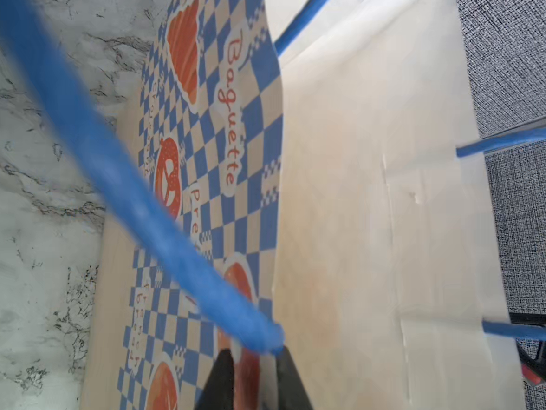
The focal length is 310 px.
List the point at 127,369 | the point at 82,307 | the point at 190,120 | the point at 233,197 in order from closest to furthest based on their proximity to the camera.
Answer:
1. the point at 233,197
2. the point at 190,120
3. the point at 127,369
4. the point at 82,307

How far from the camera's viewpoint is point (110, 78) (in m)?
0.315

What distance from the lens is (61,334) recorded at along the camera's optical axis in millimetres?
258

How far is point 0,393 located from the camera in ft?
0.754

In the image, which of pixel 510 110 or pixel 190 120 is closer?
pixel 190 120

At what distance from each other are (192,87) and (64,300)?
24.0cm

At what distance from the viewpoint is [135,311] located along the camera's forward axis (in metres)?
0.173

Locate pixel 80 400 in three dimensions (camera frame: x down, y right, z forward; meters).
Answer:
(0.155, -0.165, 0.260)

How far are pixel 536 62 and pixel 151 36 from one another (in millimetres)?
753

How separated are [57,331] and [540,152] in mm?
1062

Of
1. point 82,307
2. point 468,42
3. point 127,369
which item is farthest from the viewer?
point 468,42

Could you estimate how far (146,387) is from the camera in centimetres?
14.7

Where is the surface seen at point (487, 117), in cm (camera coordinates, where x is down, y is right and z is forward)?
(-21.4, 54.8, 83.6)

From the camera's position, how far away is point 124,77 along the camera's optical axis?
12.80 inches

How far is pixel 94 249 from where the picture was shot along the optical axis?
283mm

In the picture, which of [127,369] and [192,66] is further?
[127,369]

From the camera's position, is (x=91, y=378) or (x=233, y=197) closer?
(x=233, y=197)

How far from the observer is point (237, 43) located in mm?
96

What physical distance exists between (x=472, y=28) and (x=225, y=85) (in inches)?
26.93

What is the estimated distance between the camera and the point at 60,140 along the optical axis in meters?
0.278

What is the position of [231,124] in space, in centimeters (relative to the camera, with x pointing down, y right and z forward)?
(-2.4, -1.3, 9.7)

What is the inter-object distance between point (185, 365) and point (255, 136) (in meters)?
0.086
